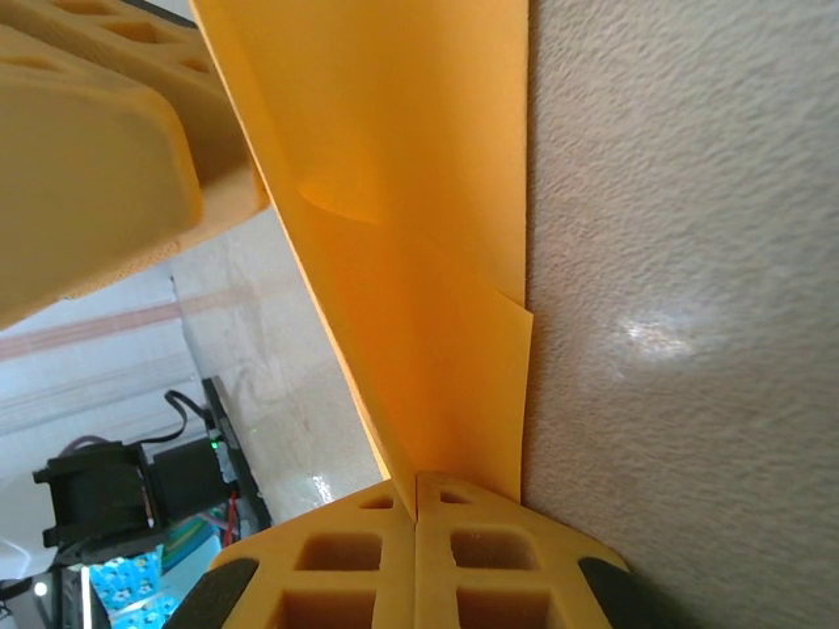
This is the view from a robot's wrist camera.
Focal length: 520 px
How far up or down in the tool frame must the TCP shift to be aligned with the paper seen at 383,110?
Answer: 6.5 centimeters up
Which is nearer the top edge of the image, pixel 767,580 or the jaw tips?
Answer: the jaw tips
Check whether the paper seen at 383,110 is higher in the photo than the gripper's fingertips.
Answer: yes
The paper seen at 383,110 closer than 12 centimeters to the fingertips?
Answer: yes
